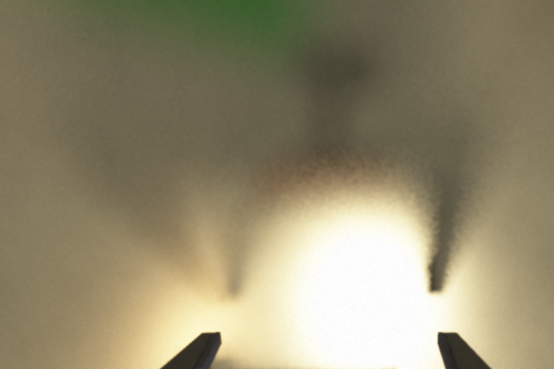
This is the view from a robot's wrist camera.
pointing at the surface at column 99, row 51: required horizontal and vertical move
(in millimeters) Reply in plain English. -> In its own frame, the gripper should go toward the surface at column 99, row 51 by 73 millimeters left and 97 millimeters up.
my fingertips and the surface at column 61, row 231: how far apart, in millimeters? Reply in plain English. -> The surface at column 61, row 231 is located 104 millimeters from the end effector's fingertips.
How far away from the viewer does the surface at column 99, row 51 sit, in millimeters? Reply in plain English. -> The surface at column 99, row 51 has a depth from the camera of 133 millimeters.
Give the horizontal offset in the image from the fingertips to the surface at column 231, row 76. (in millimeters) Reply in plain English. -> Relative to the jaws, the side-to-side position of the surface at column 231, row 76 is 32 millimeters left.
Along the gripper's axis, how far is the surface at column 231, row 76 ahead of the jaws, in millimeters? Reply in plain English. -> Ignoring sideways offset, the surface at column 231, row 76 is ahead of the fingertips along the tool axis by 11 millimeters.
For the tool to point directly at the surface at column 231, row 76, does it move up or down in the camera picture? Reply in plain English. -> Pointing the TCP at the surface at column 231, row 76 means moving it in the image up.
